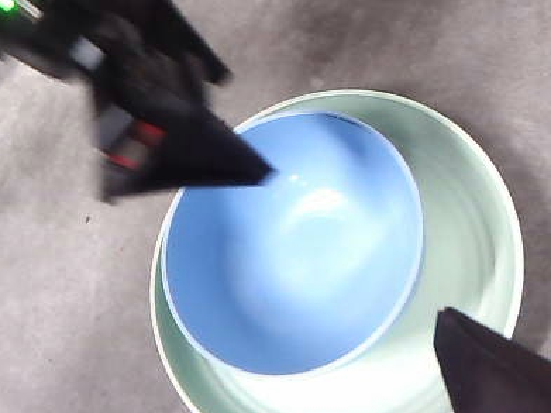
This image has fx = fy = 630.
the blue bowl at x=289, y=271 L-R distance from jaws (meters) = 0.049 right
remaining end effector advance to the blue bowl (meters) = 0.211
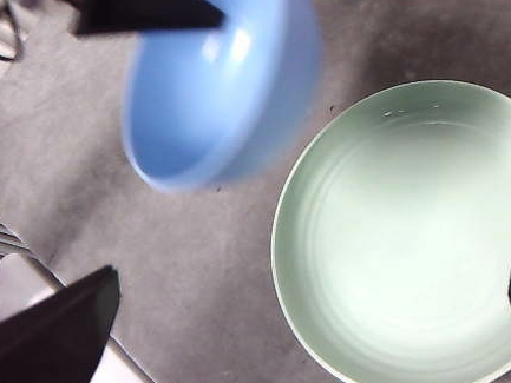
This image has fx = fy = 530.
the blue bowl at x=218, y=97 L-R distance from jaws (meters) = 0.065 left
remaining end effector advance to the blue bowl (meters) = 0.247
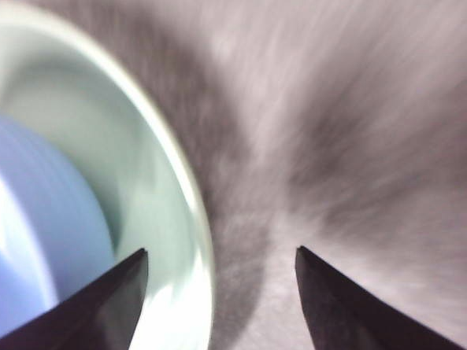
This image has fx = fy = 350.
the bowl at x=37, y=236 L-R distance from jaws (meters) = 0.057 left
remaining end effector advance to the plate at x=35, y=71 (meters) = 0.072
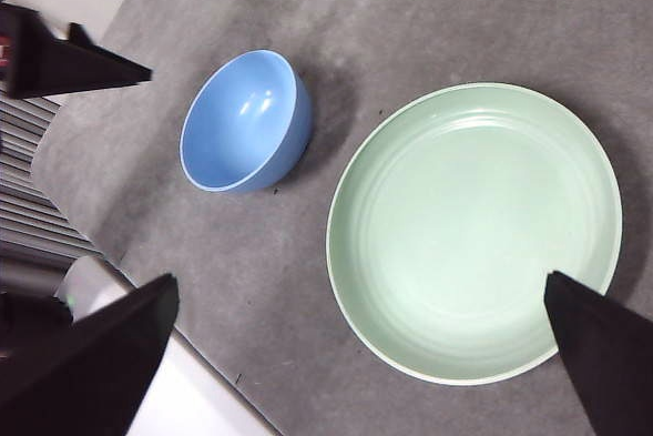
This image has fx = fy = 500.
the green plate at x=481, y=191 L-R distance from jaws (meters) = 0.084 right
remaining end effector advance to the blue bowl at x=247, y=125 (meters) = 0.376
